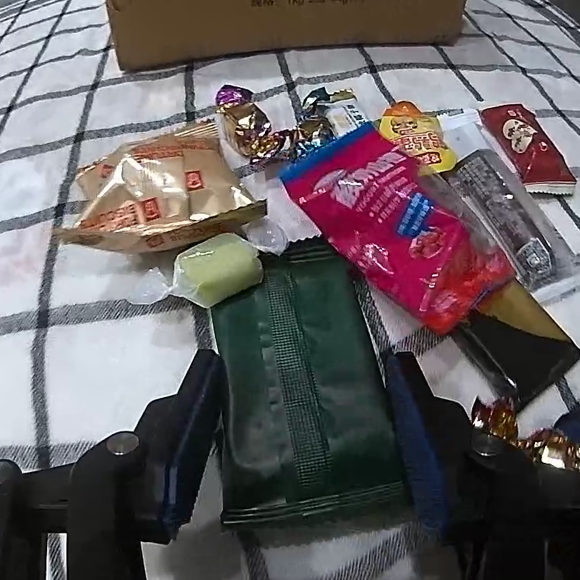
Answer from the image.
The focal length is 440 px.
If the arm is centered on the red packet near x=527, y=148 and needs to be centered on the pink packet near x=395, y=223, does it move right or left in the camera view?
left
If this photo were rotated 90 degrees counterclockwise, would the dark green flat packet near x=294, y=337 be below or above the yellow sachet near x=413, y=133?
below
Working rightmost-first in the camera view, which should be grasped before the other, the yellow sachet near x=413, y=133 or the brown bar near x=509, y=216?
the brown bar
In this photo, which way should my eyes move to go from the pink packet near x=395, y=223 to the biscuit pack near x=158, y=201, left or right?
left
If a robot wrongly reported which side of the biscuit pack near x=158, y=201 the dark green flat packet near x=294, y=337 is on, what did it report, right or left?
left
